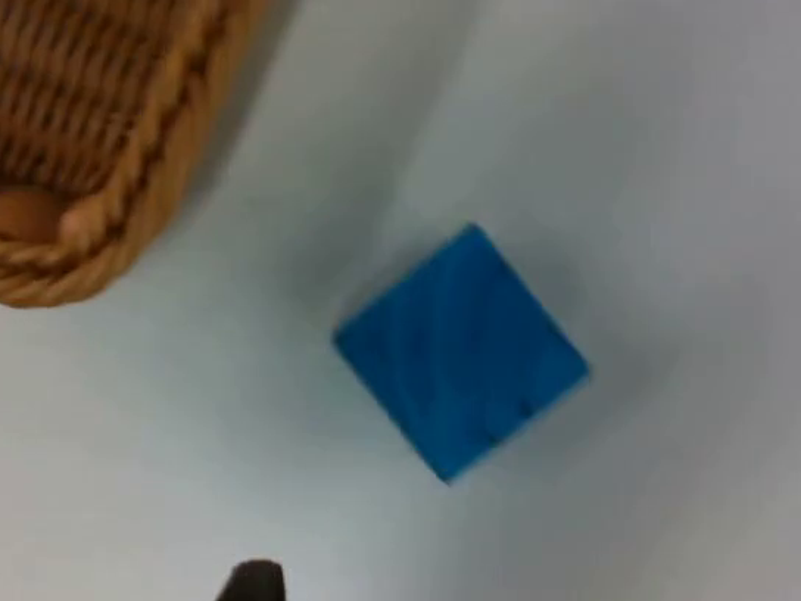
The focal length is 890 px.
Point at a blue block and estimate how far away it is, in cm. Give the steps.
Position in the image: (461, 352)
Edge pixels: (400, 279), (518, 428)
Size in the image = sqrt((518 - 400)**2 + (428 - 279)**2) = 190 px
Actual size ~ 5.0 cm
Distance from the camera = focal length * actual size / size in the image = 890 * 5.0 / 190 = 23.4 cm
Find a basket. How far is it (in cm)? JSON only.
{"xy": [37, 177], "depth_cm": 27.2}
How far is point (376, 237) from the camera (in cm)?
28.3
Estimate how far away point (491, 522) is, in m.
0.28
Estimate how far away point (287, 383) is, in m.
0.28
